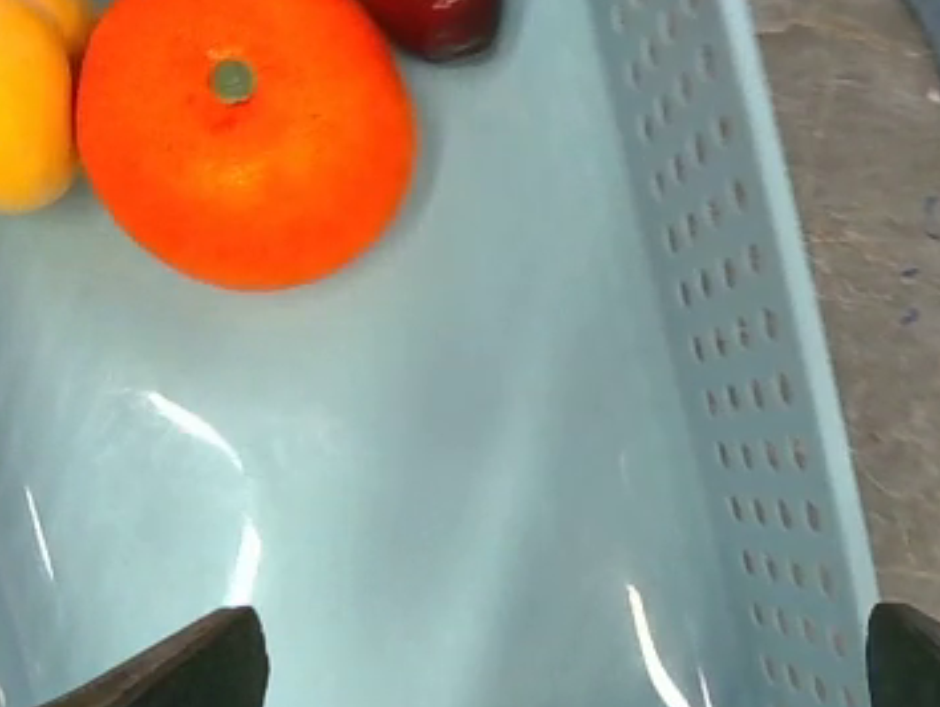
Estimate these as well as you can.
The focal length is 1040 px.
Relative to the orange toy fruit at (245, 110), is the camera's pointing error a rightward one?
Yes
Splitting the photo down the middle, which half would be wrong to throw away if the orange toy fruit at (245, 110) is needed, left or right?
Left
